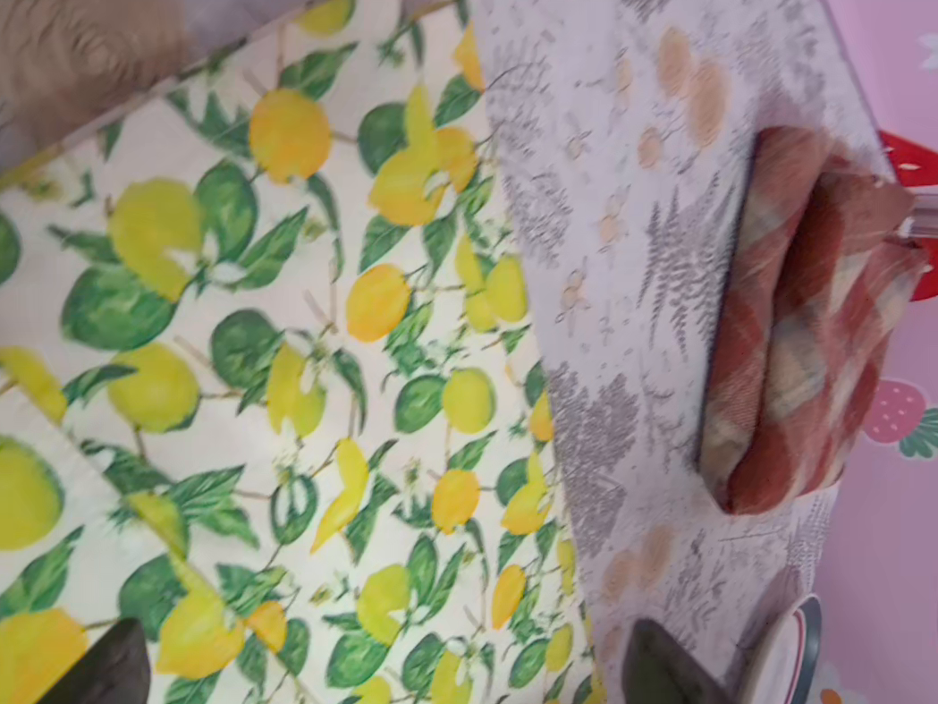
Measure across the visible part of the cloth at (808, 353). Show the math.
True size ≈ 19.2 cm
Opposite edges: (776, 506), (849, 162)
Apparent size = √((849 - 776)² + (506 - 162)²) = 352 px
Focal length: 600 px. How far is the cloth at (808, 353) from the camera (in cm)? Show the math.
Distance = focal length · true size / apparent size = 600 · 19.2 / 352 = 32.7 cm
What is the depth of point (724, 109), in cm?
31.9
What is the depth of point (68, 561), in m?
0.13
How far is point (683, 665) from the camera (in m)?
0.08
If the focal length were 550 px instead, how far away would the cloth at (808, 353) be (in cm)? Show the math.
Distance = focal length · true size / apparent size = 550 · 19.2 / 352 = 30.0 cm
